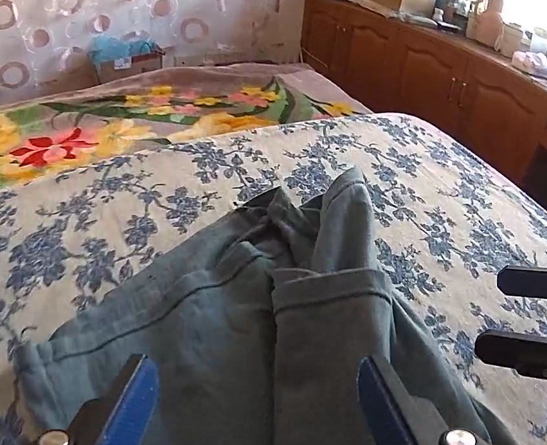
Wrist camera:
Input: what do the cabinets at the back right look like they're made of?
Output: They look like they're made of wood.
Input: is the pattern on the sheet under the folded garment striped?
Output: No, it's floral.
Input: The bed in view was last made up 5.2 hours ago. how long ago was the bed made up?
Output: 5.2 hours ago
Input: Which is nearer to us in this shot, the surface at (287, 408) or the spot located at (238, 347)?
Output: The surface at (287, 408).
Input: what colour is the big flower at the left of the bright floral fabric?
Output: Red
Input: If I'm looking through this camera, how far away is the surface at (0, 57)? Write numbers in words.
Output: Fifty-six inches.
